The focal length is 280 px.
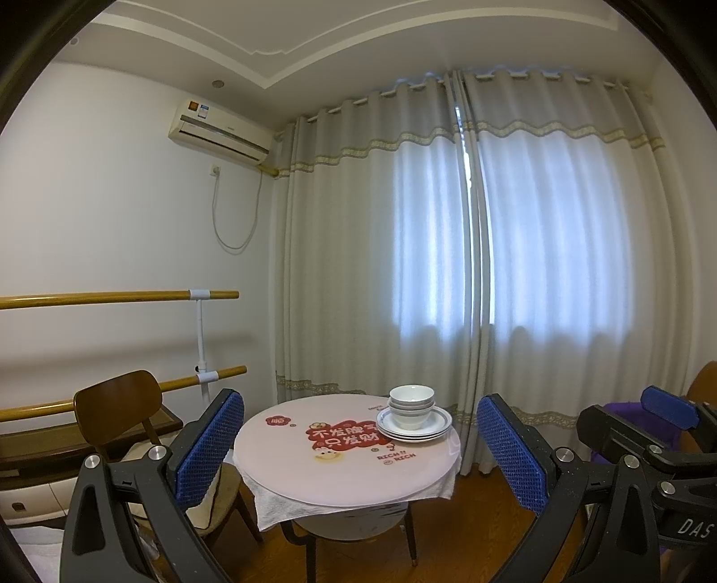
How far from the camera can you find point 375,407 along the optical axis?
0.921m

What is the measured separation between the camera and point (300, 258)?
6.420ft

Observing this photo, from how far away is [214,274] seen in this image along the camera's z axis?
1.784 metres

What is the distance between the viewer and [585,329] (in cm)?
112.1

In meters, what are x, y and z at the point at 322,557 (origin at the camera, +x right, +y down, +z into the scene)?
(-0.169, 1.018, 0.870)

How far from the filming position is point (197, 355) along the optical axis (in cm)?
166.1

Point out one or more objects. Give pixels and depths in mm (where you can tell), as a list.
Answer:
- wooden chair (121, 408)
- round pink table (345, 467): 562 mm

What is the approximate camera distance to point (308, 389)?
2.002 meters

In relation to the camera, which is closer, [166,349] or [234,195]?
[166,349]

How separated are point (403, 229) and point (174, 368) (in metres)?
1.653

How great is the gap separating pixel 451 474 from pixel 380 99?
7.013ft

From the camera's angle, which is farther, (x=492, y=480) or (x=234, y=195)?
(x=234, y=195)

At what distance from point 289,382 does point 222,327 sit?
0.642m

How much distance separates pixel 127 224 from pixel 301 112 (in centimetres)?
156.4

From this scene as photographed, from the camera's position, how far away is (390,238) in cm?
165.8

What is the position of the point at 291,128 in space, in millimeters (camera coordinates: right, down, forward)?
(-592, -1558, 1936)

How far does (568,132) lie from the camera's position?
1016 millimetres

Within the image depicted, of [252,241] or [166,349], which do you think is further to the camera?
[252,241]
